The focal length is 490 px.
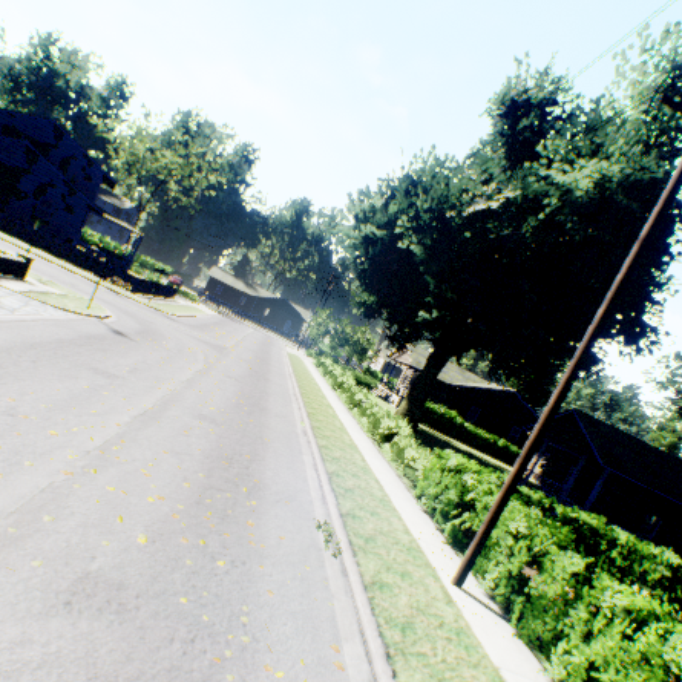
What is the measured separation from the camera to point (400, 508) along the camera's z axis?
12.3 metres

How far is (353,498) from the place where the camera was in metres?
11.1

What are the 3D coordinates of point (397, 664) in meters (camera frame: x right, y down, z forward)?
(0.67, 3.82, 5.38)

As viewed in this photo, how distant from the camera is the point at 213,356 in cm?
2391

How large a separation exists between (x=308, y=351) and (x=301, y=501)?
5689cm

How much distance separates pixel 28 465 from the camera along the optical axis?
6040 millimetres

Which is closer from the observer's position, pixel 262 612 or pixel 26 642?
pixel 26 642

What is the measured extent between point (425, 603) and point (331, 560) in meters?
1.62

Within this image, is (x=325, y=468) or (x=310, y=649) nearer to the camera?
(x=310, y=649)

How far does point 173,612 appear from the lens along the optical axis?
463 centimetres

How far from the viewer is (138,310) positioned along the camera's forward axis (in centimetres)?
2760

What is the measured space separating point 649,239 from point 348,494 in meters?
7.73

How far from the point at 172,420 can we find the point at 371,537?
5.11 meters

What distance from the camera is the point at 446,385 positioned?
52.2 meters

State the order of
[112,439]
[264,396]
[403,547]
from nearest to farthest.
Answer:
[112,439]
[403,547]
[264,396]

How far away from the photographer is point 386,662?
531 centimetres

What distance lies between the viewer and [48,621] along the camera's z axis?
3.79 metres

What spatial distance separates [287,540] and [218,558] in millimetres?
1728

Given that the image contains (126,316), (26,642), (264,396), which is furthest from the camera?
(126,316)

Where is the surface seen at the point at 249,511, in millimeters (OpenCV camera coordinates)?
(-1562, 2901, 7939)

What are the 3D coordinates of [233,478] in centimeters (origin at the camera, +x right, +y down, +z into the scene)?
(-206, 267, 906)

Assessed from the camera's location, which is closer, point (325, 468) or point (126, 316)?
point (325, 468)

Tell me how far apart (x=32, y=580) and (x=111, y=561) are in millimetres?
872
